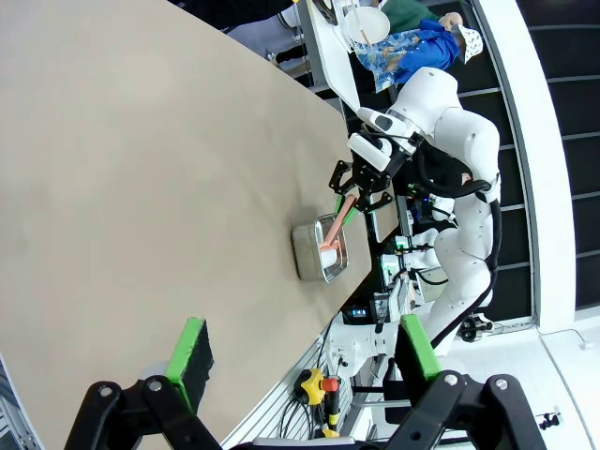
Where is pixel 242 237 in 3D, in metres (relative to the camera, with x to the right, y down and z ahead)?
(-0.083, 0.011, 0.491)

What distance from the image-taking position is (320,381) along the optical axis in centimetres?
86.9

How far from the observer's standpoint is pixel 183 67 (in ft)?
1.340

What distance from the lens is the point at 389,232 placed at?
2.480 m

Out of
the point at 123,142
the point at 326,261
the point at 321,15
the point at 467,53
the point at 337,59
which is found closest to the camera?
the point at 123,142

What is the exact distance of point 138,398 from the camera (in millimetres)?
91

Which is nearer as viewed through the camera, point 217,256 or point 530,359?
point 217,256

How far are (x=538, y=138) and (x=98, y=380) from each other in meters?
3.878

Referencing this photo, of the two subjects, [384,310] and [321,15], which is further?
[384,310]

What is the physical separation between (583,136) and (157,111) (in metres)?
3.995

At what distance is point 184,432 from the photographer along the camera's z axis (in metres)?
0.077

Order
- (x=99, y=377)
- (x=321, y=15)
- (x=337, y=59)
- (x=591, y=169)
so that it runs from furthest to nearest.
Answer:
1. (x=591, y=169)
2. (x=337, y=59)
3. (x=321, y=15)
4. (x=99, y=377)

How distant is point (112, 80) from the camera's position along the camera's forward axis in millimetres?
296

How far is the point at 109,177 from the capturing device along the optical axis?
28.7 cm

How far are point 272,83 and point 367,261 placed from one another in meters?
0.733

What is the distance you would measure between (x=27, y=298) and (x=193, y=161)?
26.6 cm

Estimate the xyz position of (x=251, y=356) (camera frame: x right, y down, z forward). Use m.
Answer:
(-0.068, 0.180, 0.459)

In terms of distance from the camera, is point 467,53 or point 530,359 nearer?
point 467,53

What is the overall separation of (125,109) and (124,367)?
259 mm

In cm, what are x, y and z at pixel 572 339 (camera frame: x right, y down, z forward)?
(284.1, 114.3, 259.4)

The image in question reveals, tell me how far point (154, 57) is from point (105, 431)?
408mm

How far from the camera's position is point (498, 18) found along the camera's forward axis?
113.69 inches

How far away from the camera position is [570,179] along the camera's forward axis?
2.732m
